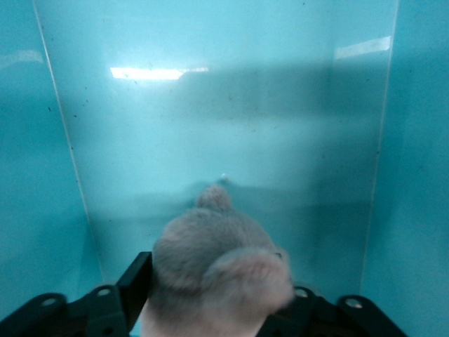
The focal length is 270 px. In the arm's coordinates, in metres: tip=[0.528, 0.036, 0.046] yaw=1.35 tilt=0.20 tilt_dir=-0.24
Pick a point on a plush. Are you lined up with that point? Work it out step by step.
Plush: at (222, 277)
Spot straight below the gripper: (209, 274)
Error right in the image ≈ 0.009 m
Error up in the image ≈ 0.024 m
Image right, in the arm's axes = (cos(yaw), sin(yaw)) = (cos(1.35), sin(1.35)) = (0.219, 0.976)
Image up, in the arm's axes = (-sin(yaw), cos(yaw)) = (-0.976, 0.219)
Move = error right × image right + error up × image up = 0.009 × (0.219, 0.976) + 0.024 × (-0.976, 0.219) = (-0.021, 0.014) m
New position = tip + move = (0.528, 0.036) + (-0.021, 0.014) = (0.507, 0.050) m
Distance to move = √((-0.021)² + 0.014²) = 0.025 m
Lined up (within 0.02 m)? 0.025 ≥ 0.02, so no
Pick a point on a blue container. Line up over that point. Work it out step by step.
Blue container: at (309, 105)
Spot straight below the gripper: (209, 274)
Error right in the image ≈ 0.069 m
Error up in the image ≈ 0.095 m
Image right, in the arm's axes = (cos(yaw), sin(yaw)) = (cos(1.35), sin(1.35)) = (0.219, 0.976)
Image up, in the arm's axes = (-sin(yaw), cos(yaw)) = (-0.976, 0.219)
Move = error right × image right + error up × image up = 0.069 × (0.219, 0.976) + 0.095 × (-0.976, 0.219) = (-0.078, 0.088) m
New position = tip + move = (0.528, 0.036) + (-0.078, 0.088) = (0.450, 0.124) m
Distance to move = √((-0.078)² + 0.088²) = 0.118 m
Lined up already (within 0.02 m)? 0.118 ≥ 0.02, so no
